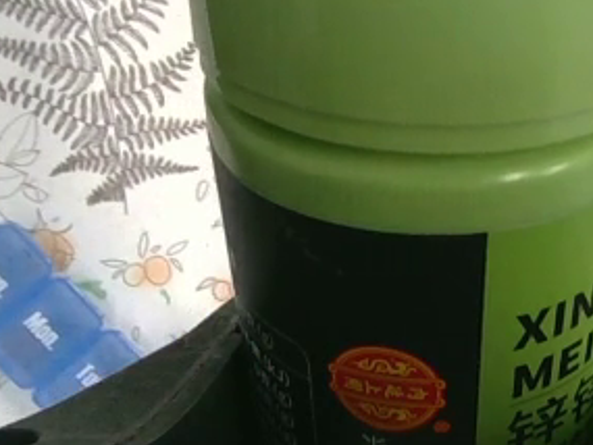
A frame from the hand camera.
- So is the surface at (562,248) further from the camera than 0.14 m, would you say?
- No
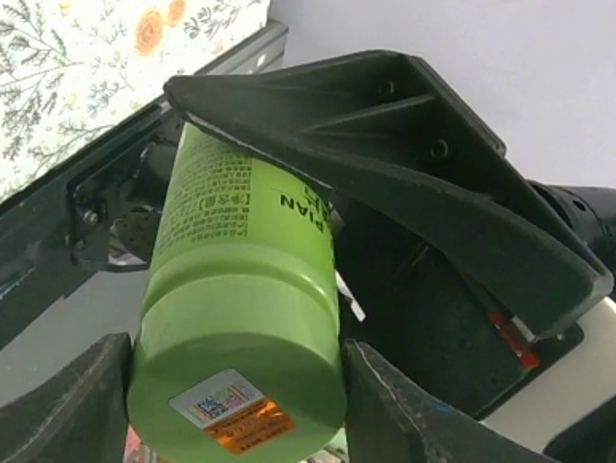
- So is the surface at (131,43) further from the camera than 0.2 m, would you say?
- Yes
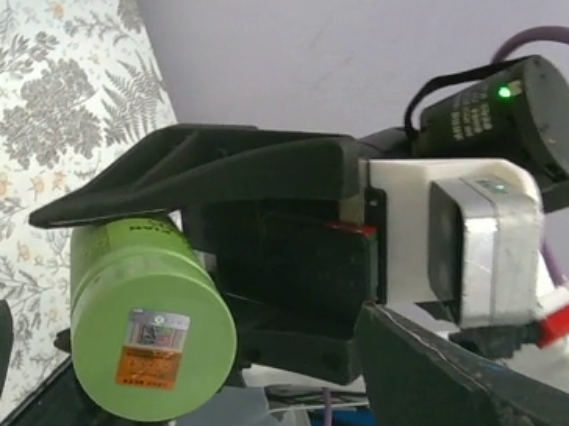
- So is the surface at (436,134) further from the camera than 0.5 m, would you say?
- No
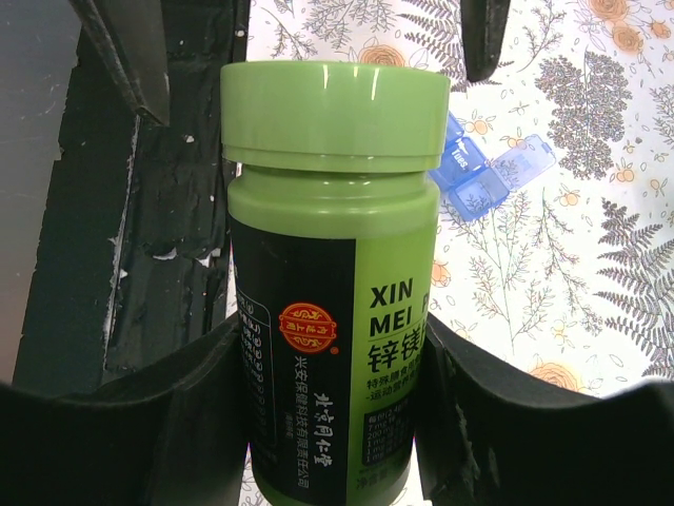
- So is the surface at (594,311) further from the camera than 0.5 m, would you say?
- No
